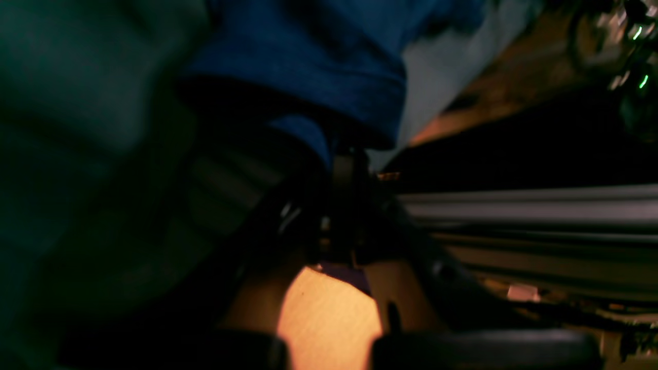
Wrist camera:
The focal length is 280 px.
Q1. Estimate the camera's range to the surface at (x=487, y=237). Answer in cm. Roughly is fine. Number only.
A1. 23

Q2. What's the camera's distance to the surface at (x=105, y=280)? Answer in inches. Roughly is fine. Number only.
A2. 4

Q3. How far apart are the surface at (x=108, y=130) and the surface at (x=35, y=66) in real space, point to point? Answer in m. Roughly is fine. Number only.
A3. 0.03

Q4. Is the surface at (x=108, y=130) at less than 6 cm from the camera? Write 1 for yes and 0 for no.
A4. 0

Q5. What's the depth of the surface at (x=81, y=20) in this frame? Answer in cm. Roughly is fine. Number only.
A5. 11

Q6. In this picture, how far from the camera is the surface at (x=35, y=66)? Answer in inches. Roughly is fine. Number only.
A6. 4

